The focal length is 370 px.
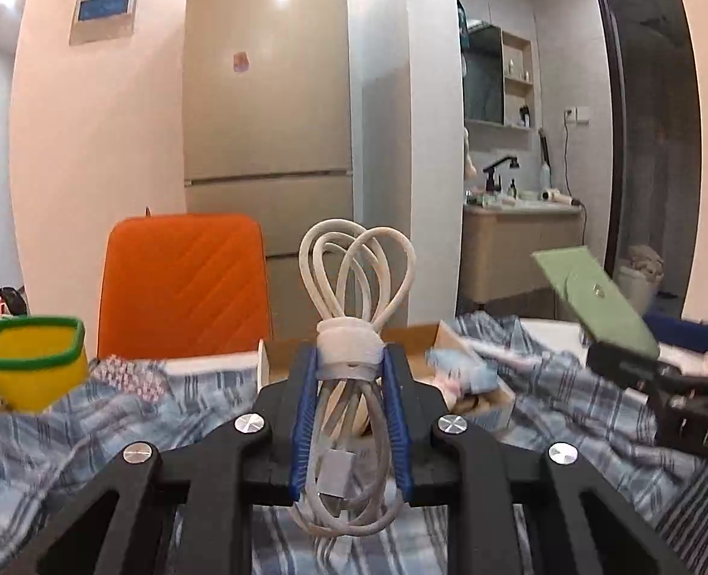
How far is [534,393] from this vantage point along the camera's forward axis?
387 mm

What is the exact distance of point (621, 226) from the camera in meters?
1.69

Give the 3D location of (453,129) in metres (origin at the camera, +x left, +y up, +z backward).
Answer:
(-0.382, 0.595, -1.285)

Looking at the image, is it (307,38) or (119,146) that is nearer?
(307,38)

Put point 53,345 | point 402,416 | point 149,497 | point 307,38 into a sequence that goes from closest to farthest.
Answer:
1. point 149,497
2. point 402,416
3. point 53,345
4. point 307,38

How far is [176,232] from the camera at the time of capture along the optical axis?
63.9 cm

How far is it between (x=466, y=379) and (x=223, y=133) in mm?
936

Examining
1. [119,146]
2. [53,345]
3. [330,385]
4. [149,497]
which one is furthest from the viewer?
[119,146]

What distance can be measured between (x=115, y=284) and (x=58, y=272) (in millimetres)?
1086

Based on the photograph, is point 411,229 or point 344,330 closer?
point 344,330

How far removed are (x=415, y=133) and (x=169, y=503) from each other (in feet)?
4.41

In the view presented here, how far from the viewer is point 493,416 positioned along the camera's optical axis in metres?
0.33

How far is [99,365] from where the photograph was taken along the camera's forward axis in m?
0.37

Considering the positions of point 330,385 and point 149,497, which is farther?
point 330,385

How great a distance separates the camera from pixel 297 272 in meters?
1.15

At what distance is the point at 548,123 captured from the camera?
6.232 ft

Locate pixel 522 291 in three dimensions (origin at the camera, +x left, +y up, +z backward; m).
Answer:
(-0.813, -0.031, -1.663)

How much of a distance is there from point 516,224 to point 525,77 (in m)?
1.05

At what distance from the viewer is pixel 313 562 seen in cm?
20.6

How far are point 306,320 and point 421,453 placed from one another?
1155 mm

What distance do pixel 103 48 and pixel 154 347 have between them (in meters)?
1.38

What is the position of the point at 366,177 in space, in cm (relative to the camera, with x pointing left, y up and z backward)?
(-6.1, 50.2, -164.0)

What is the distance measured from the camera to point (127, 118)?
3.993ft
